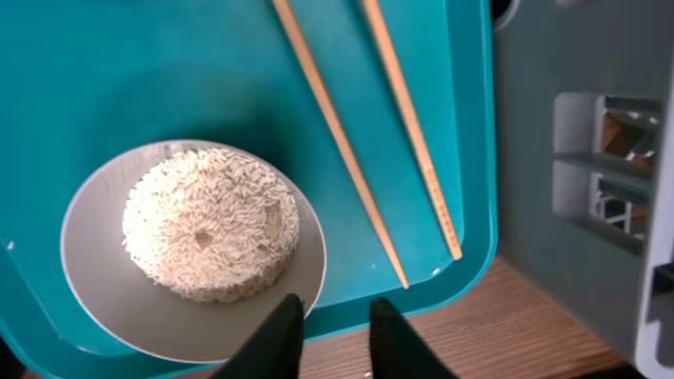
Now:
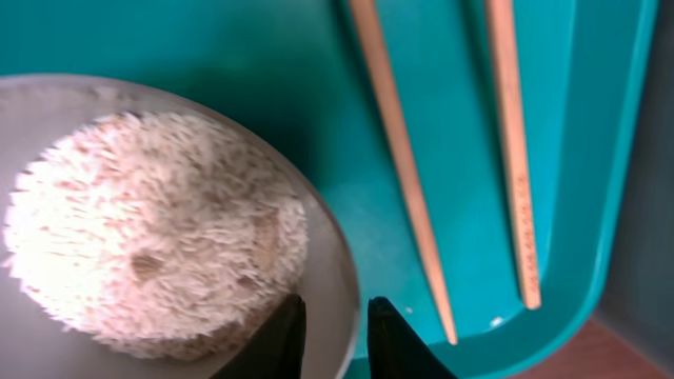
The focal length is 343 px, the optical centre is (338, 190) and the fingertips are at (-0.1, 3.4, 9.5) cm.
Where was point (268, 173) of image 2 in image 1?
[271, 179]
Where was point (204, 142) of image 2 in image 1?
[233, 163]
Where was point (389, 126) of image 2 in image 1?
[338, 146]
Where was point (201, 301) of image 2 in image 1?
[236, 261]
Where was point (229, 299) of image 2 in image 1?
[252, 259]
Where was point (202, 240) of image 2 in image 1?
[235, 222]
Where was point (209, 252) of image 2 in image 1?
[239, 229]
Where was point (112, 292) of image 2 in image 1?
[183, 256]
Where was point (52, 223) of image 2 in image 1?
[149, 217]
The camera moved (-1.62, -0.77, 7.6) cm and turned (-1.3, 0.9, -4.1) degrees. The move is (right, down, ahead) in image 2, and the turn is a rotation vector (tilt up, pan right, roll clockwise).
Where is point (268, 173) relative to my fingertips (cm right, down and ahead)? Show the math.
In image 1: (271, 179)
Lens distortion: small
Corrected for the turn = (271, 179) rotated by (1.3, -0.9, 4.1) degrees = (267, 166)
Parallax in y = 166 - 173 = -7 px, too small to triangulate
Depth: about 11.3 cm
Right of the camera = (x - centre x) * depth / focal length = (268 - 338) * 11.3 / 343 = -2.3 cm
Down from the camera = (y - centre y) * depth / focal length = (173 - 190) * 11.3 / 343 = -0.6 cm
From the fingertips = (right, down, depth) - fingertips = (-2.3, -0.6, 11.3) - (-0.1, 3.4, 9.5) = (-2.2, -4.0, 1.8) cm
Would closing now pinch that exact spot? no
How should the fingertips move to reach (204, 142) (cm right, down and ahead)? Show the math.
In image 1: (233, 163)
Lens distortion: small
Corrected for the turn = (233, 163) rotated by (1.3, -0.9, 4.1) degrees = (229, 147)
Parallax in x = 229 - 204 = 25 px
Pixels from centre = 229 - 338 = -109 px
Depth = (focal length * move right - pixels from centre * move ahead) / parallax = (343 * (-1.62) - (-109) * 7.6) / 25 = (-555.66 - (-828.4)) / 25 = 272.74 / 25 = 10.9 cm
Right of the camera = (x - centre x) * depth / focal length = (204 - 338) * 10.9 / 343 = -4.3 cm
Down from the camera = (y - centre y) * depth / focal length = (142 - 190) * 10.9 / 343 = -1.5 cm
From the fingertips = (right, down, depth) - fingertips = (-4.3, -1.5, 10.9) - (-0.1, 3.4, 9.5) = (-4.2, -4.9, 1.4) cm
Would closing now pinch that exact spot? no
